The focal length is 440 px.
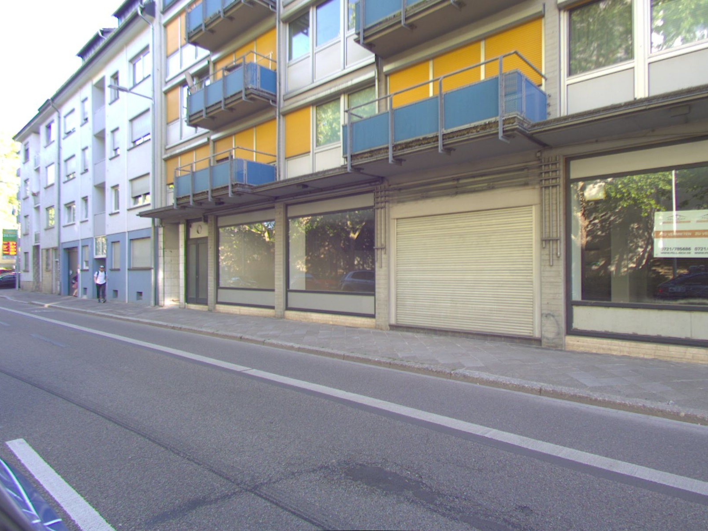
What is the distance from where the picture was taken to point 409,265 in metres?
10.1

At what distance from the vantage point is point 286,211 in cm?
1315

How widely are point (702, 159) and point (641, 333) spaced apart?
106 inches

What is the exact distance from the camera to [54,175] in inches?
1206

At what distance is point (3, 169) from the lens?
260 feet

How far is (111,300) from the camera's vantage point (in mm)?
22838

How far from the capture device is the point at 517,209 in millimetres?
8360

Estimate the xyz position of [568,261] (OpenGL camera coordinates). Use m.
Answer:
(3.80, 0.06, -7.70)

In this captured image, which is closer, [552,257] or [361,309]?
[552,257]

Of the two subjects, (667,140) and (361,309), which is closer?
(667,140)

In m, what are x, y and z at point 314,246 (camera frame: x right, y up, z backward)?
(-1.70, 0.81, -19.41)

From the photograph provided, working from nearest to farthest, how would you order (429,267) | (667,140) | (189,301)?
(667,140), (429,267), (189,301)

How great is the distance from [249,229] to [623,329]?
1252 centimetres

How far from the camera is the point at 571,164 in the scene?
7621 millimetres

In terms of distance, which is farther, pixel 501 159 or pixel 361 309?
pixel 361 309

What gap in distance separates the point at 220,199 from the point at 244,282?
164 inches

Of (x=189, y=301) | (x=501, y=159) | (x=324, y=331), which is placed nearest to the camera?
(x=501, y=159)

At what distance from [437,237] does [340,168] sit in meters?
2.74

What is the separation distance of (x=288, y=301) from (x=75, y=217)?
67.8ft

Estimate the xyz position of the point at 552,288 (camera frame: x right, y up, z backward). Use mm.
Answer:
(3552, -405, -7771)

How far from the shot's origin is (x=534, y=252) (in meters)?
8.11

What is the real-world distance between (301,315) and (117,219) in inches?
569

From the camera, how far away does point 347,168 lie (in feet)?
30.5
